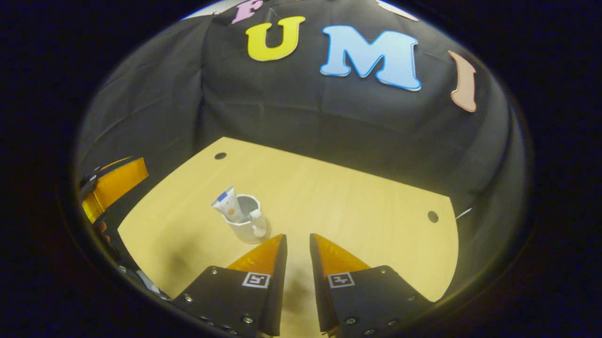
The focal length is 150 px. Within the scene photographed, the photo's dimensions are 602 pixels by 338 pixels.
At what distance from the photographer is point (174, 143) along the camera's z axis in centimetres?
88.4

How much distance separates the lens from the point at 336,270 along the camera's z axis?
0.260ft

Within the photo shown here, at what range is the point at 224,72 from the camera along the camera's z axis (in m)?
0.613

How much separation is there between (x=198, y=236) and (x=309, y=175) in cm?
38.1

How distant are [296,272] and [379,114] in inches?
22.52

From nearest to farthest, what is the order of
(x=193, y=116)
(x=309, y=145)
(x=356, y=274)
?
(x=356, y=274), (x=309, y=145), (x=193, y=116)

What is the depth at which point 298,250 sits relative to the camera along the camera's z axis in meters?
0.285

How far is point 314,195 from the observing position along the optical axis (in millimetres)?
415

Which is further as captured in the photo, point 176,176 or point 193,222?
point 176,176

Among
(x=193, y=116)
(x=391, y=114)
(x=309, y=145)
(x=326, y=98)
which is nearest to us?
(x=391, y=114)

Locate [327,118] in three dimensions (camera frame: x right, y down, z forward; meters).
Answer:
(0.096, -0.235, 0.534)

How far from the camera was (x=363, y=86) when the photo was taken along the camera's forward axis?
407mm

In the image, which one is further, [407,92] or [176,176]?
[176,176]

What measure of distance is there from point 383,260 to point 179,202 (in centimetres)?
58.6

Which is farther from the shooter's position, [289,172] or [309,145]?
[309,145]

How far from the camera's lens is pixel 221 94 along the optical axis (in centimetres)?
70.8

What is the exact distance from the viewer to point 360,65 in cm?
36.1

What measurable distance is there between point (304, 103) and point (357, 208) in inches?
18.80

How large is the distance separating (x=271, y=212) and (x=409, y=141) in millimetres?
535

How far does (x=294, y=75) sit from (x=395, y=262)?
0.781m

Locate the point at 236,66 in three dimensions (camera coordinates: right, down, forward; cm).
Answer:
(-35.7, -65.5, 56.3)

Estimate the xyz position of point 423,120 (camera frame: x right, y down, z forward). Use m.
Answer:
(0.424, -0.209, 0.369)

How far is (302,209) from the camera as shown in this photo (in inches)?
14.76
